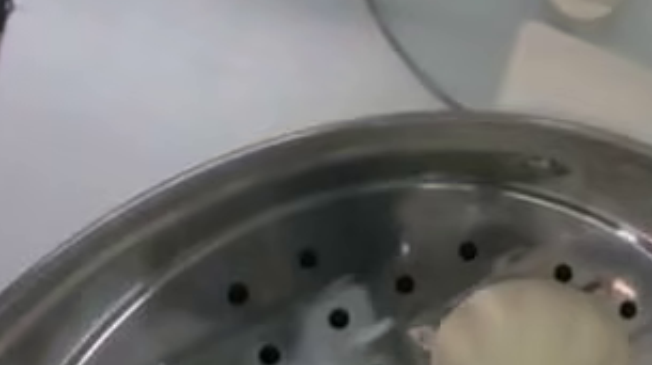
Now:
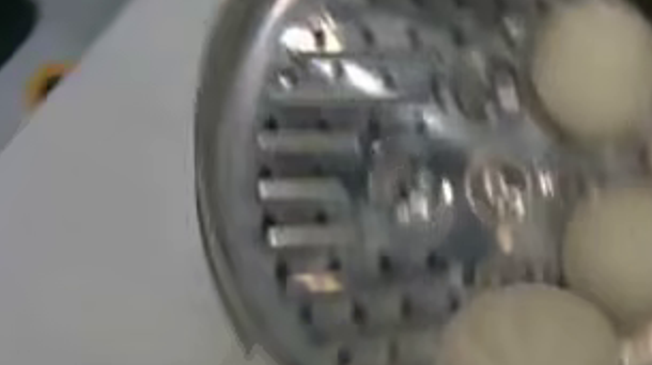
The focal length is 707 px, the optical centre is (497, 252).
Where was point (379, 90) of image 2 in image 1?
out of view
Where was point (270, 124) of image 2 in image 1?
out of view
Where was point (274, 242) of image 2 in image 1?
out of view
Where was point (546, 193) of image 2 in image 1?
out of view
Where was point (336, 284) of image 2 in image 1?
out of view
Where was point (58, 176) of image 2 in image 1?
out of view
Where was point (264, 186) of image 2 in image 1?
out of view
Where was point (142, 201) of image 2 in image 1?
out of view
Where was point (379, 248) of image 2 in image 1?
out of view
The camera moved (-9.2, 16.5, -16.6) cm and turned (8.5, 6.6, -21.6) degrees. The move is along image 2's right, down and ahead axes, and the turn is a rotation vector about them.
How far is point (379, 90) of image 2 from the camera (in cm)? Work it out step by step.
Same point in image 1: out of view, so can't triangulate
Depth by eye ≈ 35.7 cm
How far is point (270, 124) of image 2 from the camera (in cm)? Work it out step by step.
Same point in image 1: out of view, so can't triangulate
Depth by eye ≈ 33.5 cm
